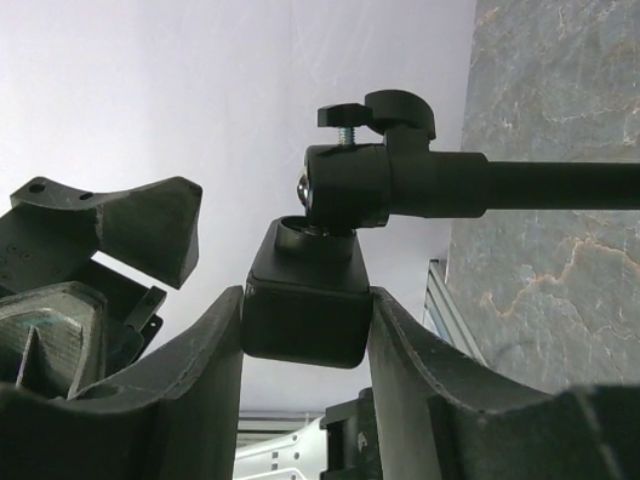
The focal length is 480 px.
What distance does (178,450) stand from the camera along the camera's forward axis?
65 mm

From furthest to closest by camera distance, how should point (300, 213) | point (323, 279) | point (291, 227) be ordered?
point (300, 213), point (291, 227), point (323, 279)

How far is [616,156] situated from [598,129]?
26mm

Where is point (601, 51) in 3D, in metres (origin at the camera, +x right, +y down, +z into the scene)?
(0.170, -0.114, 0.281)

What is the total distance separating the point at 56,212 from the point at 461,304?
44.5 cm

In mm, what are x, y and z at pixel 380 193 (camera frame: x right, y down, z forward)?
(18, -14, 140)

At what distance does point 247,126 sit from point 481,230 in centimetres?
32.9

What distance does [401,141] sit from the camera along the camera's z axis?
145 mm

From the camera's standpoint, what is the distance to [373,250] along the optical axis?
697 mm

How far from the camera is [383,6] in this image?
22.48 inches

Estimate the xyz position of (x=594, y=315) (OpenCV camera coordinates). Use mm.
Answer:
(167, 46, 289)

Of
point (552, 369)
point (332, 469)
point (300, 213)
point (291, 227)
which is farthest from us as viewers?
point (300, 213)

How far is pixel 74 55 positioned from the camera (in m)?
0.592

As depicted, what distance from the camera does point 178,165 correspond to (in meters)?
0.647

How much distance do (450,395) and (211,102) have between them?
23.88 inches

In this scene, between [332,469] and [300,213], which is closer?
[332,469]

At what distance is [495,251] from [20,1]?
0.627m

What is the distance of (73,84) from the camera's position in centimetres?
60.6

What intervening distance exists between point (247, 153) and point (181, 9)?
194 millimetres

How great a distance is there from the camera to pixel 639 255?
24.9 cm

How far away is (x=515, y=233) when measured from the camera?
40.6 centimetres

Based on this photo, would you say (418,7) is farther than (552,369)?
Yes
